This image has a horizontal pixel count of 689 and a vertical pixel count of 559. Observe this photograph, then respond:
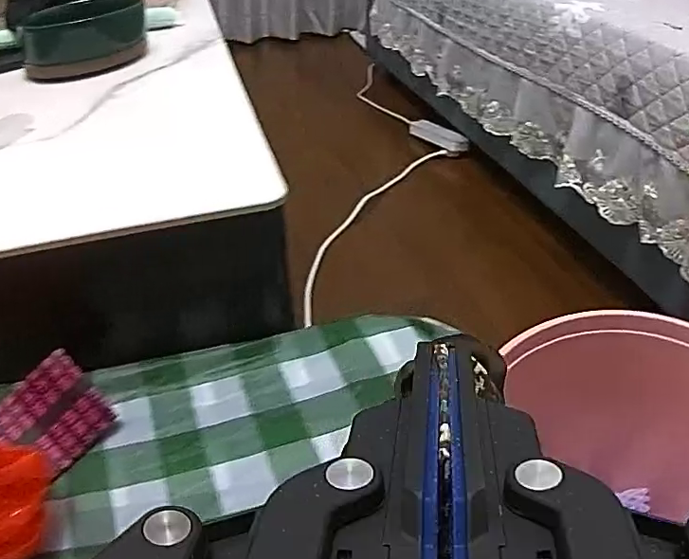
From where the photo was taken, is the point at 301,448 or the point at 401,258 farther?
the point at 401,258

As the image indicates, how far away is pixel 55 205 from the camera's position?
314 millimetres

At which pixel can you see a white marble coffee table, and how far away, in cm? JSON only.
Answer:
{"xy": [85, 165], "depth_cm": 35.3}

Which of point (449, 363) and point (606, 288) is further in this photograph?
point (606, 288)

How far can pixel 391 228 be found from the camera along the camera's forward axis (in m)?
1.04

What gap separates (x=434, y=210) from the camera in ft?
3.56

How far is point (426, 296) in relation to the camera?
0.89m

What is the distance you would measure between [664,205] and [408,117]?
875mm

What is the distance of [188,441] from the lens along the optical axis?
1.014 feet

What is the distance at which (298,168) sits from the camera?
1.24m

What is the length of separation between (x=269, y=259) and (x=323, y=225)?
0.72 metres

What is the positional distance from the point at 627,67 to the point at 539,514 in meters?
0.77

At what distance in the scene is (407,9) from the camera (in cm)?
132.8

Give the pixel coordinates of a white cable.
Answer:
[350, 221]

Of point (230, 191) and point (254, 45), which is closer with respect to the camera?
point (230, 191)

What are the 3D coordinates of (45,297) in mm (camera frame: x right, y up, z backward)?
(-172, -15, -302)

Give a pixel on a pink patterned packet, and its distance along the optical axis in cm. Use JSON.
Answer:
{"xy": [57, 416], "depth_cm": 29.3}

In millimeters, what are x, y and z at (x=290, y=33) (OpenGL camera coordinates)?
(-227, 917, -2067)

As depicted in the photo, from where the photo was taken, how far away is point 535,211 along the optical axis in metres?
1.06

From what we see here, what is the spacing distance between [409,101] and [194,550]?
154.9 cm
